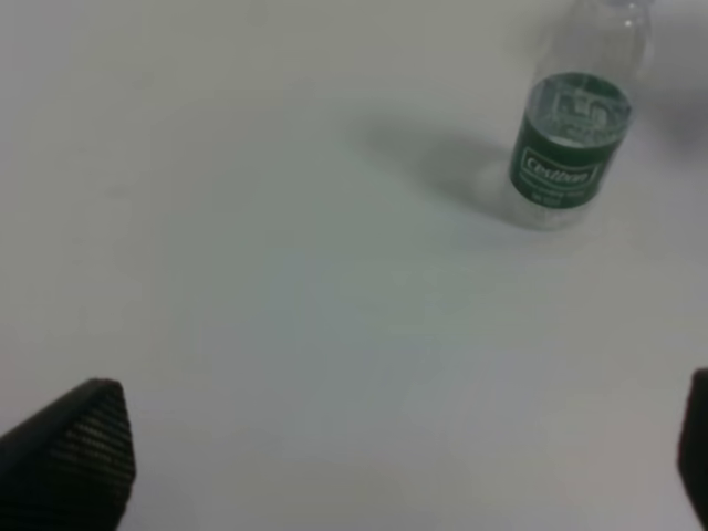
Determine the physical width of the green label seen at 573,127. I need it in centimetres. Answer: 5.2
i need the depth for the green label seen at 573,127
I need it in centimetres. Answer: 35.7
